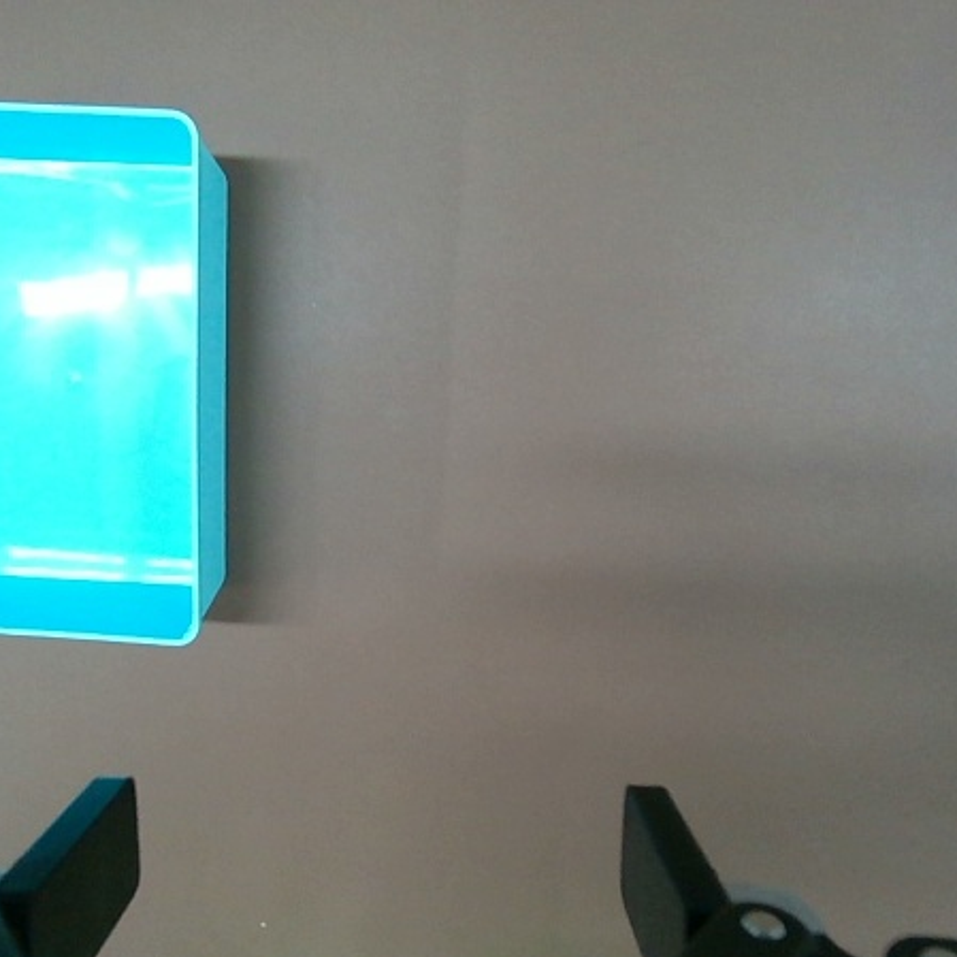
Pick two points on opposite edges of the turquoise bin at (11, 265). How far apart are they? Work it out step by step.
Physical size ≈ 32.6 cm
Edges: (2, 631), (5, 102)
Apparent size = √((5 − 2)² + (631 − 102)²) = 529 px
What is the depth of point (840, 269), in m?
0.572
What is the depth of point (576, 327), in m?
0.584
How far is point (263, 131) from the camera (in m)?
0.561
